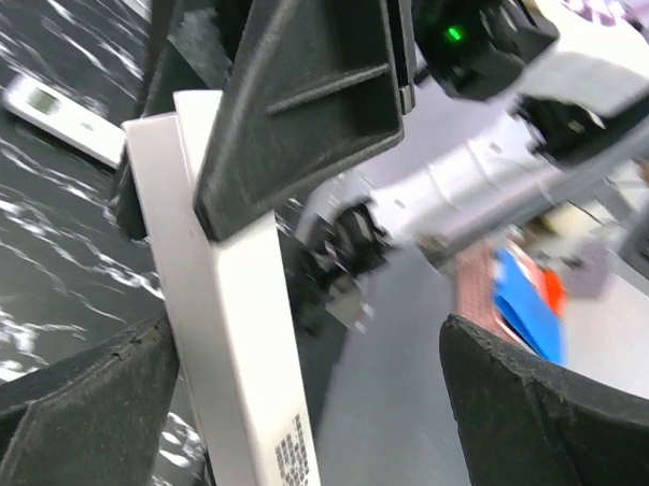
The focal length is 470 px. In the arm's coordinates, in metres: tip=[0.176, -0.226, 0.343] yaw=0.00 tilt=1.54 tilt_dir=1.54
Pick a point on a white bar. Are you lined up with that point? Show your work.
White bar: at (222, 279)
Where the gripper would land if lowered vertically: (30, 484)
Error right in the image ≈ -0.038 m, ignoring height (the point only appears right of the landing spot because of the viewpoint)
Error up in the image ≈ -0.008 m, ignoring height (the point only appears above the landing spot because of the viewpoint)
Image right, in the arm's axes = (cos(yaw), sin(yaw)) = (cos(0.00), sin(0.00)) = (1.000, 0.000)
Image up, in the arm's axes = (-sin(yaw), cos(yaw)) = (0.000, 1.000)
Move = error right · image right + error up · image up = -0.038 · (1.000, 0.000) + (-0.008) · (0.000, 1.000) = (-0.038, -0.008) m
New position = tip + move = (0.176, -0.226) + (-0.038, -0.008) = (0.138, -0.234) m
Distance to move = √((-0.038)² + (-0.008)²) = 0.039 m
Lined up (within 0.02 m)? 0.039 ≥ 0.02, so no
